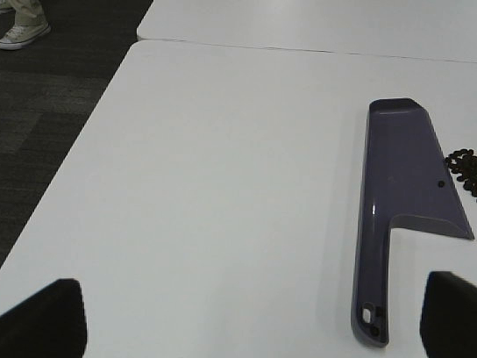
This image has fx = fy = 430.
### If the end effector travels 250 mm straight along where it's pointed, does it stop short of the purple dustpan at (402, 168)? Yes or no?
Yes

### How far do I shift left or right to line up with the purple dustpan at (402, 168)?
Right: 186 mm

